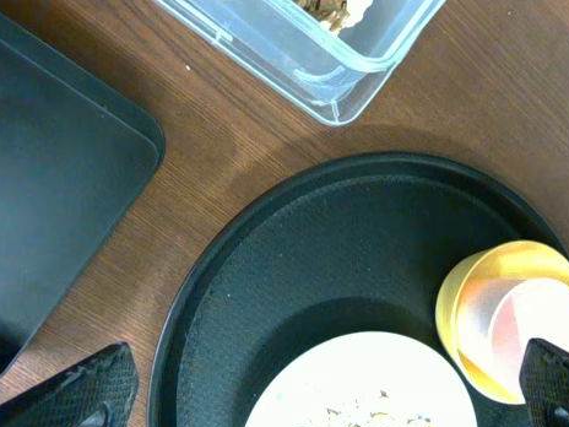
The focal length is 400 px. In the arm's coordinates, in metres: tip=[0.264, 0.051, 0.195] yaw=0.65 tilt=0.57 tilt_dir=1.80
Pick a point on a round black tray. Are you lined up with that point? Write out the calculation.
Round black tray: pixel (324, 268)
Where the gripper would land: (258, 283)
Gap right in the picture ≈ 0.050 m
Gap up in the picture ≈ 0.011 m
Picture right, in the arm's axes = (cos(yaw), sin(yaw)) = (cos(0.65), sin(0.65)) = (0.796, 0.605)
Picture up, in the arm's axes = (-sin(yaw), cos(yaw)) = (-0.605, 0.796)
Move = gap right × picture right + gap up × picture up = 0.050 × (0.796, 0.605) + 0.011 × (-0.605, 0.796) = (0.033, 0.039) m
New position = tip + move = (0.264, 0.051) + (0.033, 0.039) = (0.297, 0.090) m
Length of the move = √(0.033² + 0.039²) = 0.051 m
Lined up (within 0.02 m)? 0.051 ≥ 0.02, so no
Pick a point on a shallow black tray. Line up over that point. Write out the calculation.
Shallow black tray: pixel (52, 147)
Where the gripper would land: (258, 283)
Gap right in the picture ≈ -0.137 m
Gap up in the picture ≈ 0.090 m
Picture right, in the arm's axes = (cos(yaw), sin(yaw)) = (cos(0.65), sin(0.65)) = (0.796, 0.605)
Picture up, in the arm's axes = (-sin(yaw), cos(yaw)) = (-0.605, 0.796)
Move = gap right × picture right + gap up × picture up = -0.137 × (0.796, 0.605) + 0.090 × (-0.605, 0.796) = (-0.164, -0.011) m
New position = tip + move = (0.264, 0.051) + (-0.164, -0.011) = (0.100, 0.040) m
Length of the move = √((-0.164)² + (-0.011)²) = 0.164 m
Lined up before moving (within 0.02 m)? 0.164 ≥ 0.02, so no
